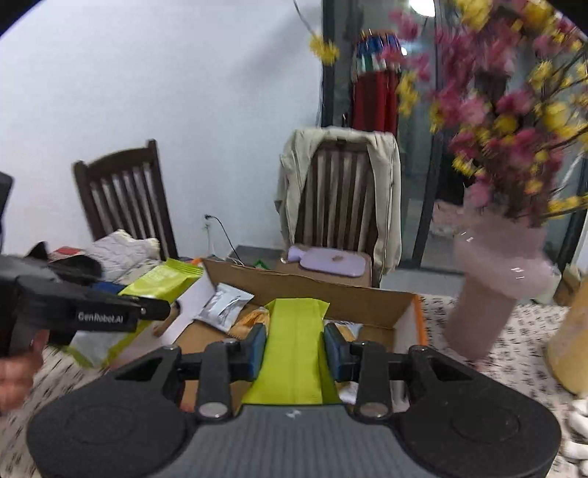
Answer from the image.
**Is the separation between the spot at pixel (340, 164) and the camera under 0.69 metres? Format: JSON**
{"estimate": false}

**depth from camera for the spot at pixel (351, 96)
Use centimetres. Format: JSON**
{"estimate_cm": 103.7}

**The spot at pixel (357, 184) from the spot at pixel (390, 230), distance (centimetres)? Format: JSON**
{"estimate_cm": 23.4}

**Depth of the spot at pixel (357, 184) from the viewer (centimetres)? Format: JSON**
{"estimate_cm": 106.5}

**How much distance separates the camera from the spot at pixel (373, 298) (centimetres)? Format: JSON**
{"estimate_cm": 34.7}

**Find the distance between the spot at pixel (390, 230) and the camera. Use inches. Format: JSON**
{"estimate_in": 43.0}

